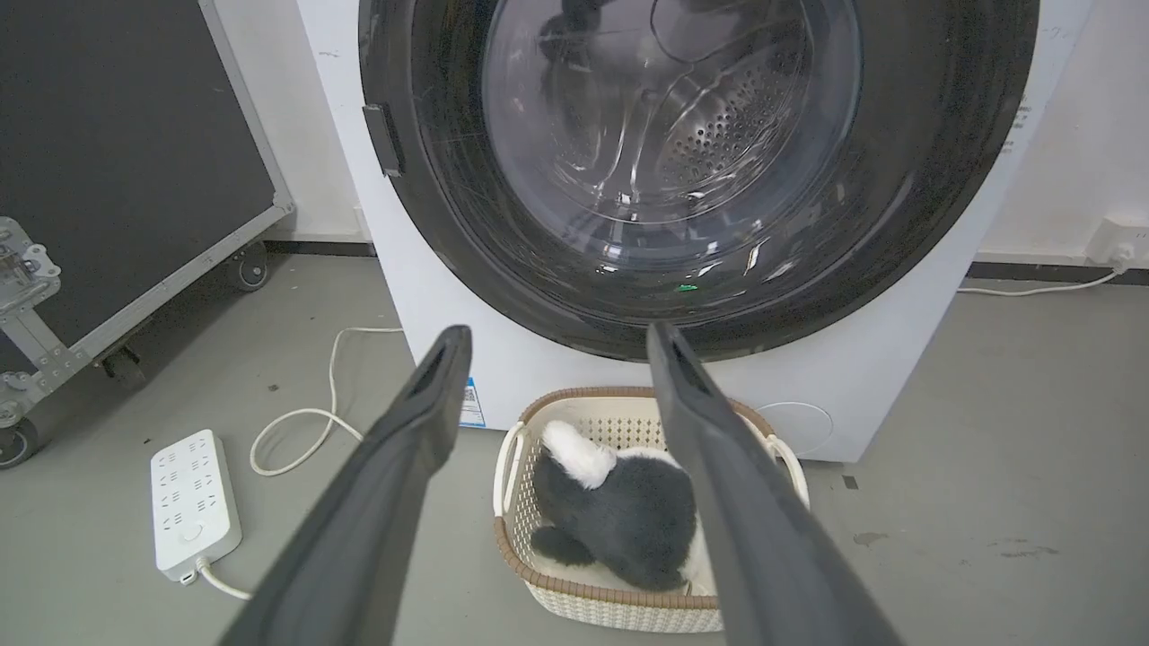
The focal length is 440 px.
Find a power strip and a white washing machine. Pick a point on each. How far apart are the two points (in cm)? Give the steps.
Power strip: at (193, 501), depth: about 59.7 cm
White washing machine: at (720, 167), depth: about 42.1 cm
Offset across the image: about 79.1 cm
Depth offset = 59.7 - 42.1 = 17.6 cm
Total distance = sqrt(offset across the image^2 + depth offset^2) = sqrt(79.1^2 + 17.6^2) = 81.0 cm
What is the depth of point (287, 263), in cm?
119.9
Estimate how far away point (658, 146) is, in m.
0.423
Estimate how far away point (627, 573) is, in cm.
45.3
